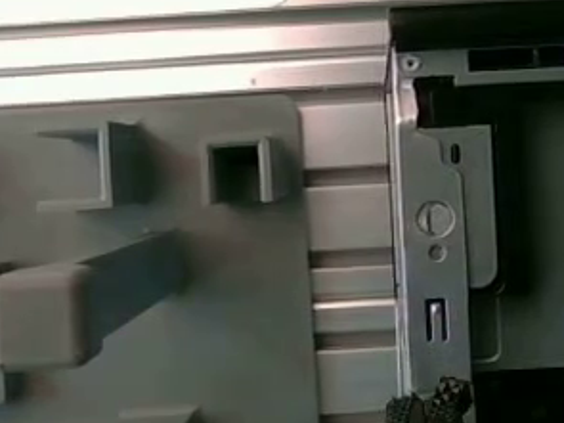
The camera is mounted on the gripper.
* **pixel (423, 150) z-depth:** 19.7 cm.
* **pixel (377, 190) distance to camera:** 36.8 cm.
* **larger camera distance pixel (232, 54) or pixel (477, 322):** Pixel (232, 54).
* **deeper of pixel (526, 349) and pixel (362, 92):** Pixel (362, 92).
* **camera-to-pixel (31, 121) distance:** 38.1 cm.
